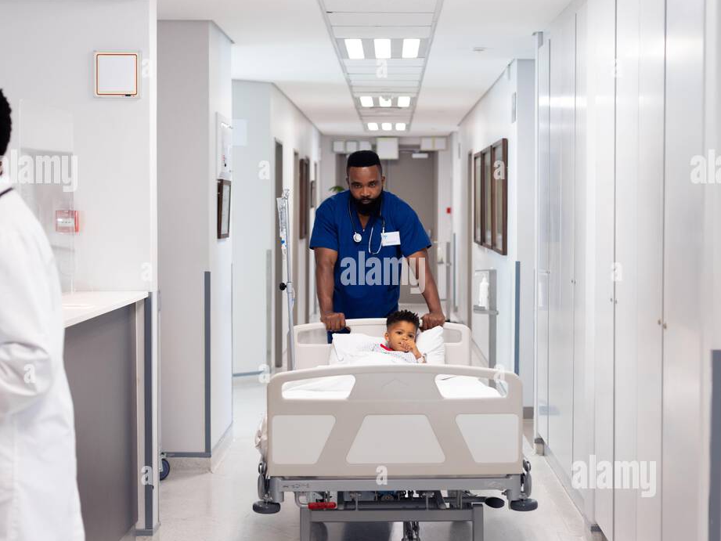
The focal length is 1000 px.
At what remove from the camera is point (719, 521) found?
2949mm

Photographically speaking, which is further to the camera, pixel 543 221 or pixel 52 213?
pixel 543 221

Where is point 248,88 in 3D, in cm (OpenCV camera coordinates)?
(-104, -169, 937)

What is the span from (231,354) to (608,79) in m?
3.59

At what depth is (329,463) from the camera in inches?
138

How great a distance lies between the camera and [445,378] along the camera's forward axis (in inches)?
172

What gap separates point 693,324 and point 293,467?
4.74 ft

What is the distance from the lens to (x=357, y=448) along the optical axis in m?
3.51

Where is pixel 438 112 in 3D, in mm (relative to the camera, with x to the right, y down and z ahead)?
(991, -2017, 12843)

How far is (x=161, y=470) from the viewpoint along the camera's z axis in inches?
237

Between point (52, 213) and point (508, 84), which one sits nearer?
point (52, 213)

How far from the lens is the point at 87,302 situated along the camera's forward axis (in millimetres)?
4169

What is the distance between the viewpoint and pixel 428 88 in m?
10.1

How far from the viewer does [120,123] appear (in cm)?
472

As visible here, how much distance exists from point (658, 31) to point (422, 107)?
8.72 m

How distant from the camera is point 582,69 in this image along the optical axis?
5220mm

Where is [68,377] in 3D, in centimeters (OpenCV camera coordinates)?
(-105, 39, 362)

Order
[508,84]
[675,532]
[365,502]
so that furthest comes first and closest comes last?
1. [508,84]
2. [365,502]
3. [675,532]

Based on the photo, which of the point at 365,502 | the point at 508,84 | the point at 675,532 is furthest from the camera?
the point at 508,84

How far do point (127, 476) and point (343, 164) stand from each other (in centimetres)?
1512

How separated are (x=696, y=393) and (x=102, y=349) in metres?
2.33

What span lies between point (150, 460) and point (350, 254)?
4.71ft

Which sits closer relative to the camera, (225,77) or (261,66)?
(225,77)
